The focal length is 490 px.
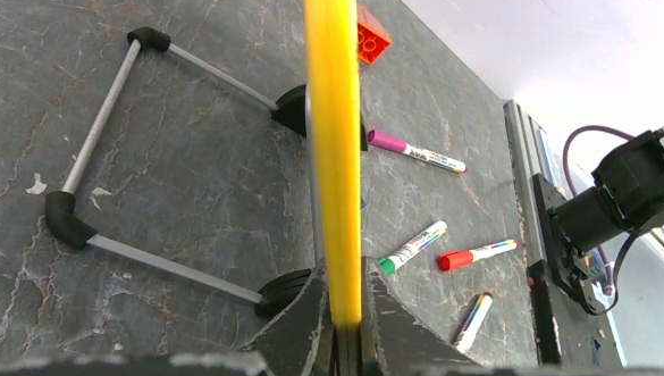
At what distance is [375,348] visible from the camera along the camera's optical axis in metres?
0.081

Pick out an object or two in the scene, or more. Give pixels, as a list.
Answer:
- wire stand (103, 115)

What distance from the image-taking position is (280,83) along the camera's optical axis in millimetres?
374

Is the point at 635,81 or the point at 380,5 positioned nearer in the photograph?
the point at 380,5

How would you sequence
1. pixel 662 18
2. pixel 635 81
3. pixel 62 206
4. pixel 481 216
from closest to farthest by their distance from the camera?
pixel 62 206 < pixel 481 216 < pixel 662 18 < pixel 635 81

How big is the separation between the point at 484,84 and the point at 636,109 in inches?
10.76

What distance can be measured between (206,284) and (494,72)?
2.239 ft

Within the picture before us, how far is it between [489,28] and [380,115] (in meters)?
0.395

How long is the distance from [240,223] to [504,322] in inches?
9.57

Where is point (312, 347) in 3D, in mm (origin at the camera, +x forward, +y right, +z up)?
(83, -3, -27)

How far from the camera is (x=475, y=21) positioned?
2.445 ft

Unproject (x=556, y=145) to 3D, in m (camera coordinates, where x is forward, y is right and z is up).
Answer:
(0.829, 0.387, 0.072)

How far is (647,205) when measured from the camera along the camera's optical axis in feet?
1.602

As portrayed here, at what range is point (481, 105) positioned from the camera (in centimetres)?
68.3

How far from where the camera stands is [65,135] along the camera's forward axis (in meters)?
0.231

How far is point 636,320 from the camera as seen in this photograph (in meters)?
0.597

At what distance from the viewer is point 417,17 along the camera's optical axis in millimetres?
715

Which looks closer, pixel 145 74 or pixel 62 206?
pixel 62 206
